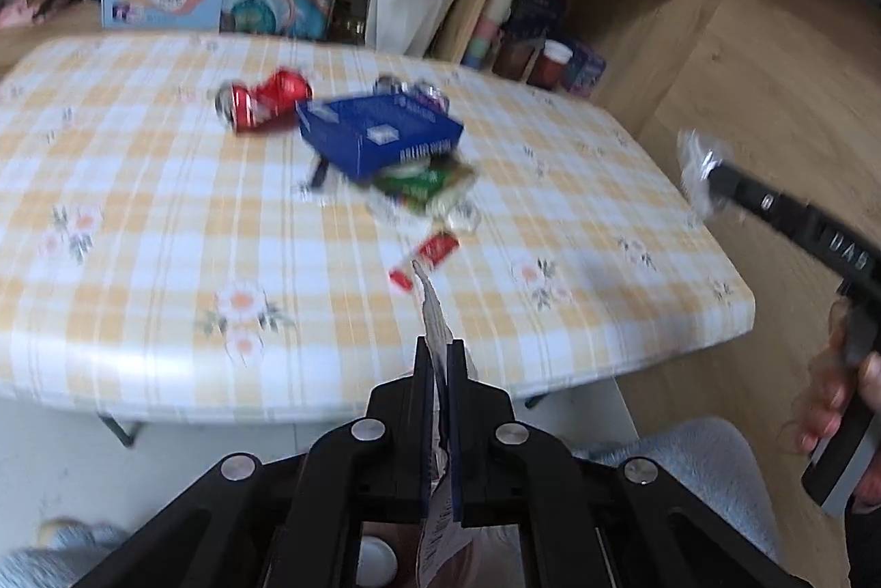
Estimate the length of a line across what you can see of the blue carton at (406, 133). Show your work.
Actual span ≈ 16.9 cm
Edge pixels: (309, 143), (462, 128)
Apparent span = √((462 − 309)² + (143 − 128)²) = 154 px
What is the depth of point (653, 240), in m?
0.557
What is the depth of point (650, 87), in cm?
86.5
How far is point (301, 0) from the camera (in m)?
0.592
